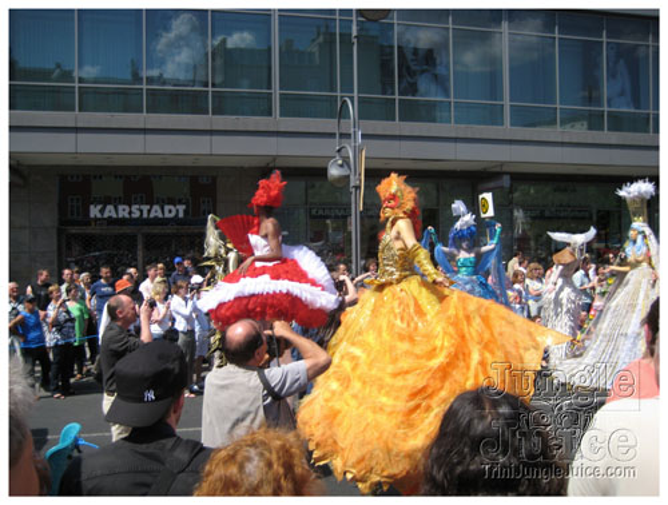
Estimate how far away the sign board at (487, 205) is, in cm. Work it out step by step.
Endpoints: (484, 192), (487, 218)
Actual size ≈ 39.5 cm
Size in the image = √((487 - 484)² + (218 - 192)²) = 26 px
Focal length ≈ 610 px
Depth = focal length × actual size / size in the image = 610 × 39.5 / 26 = 926.7 cm
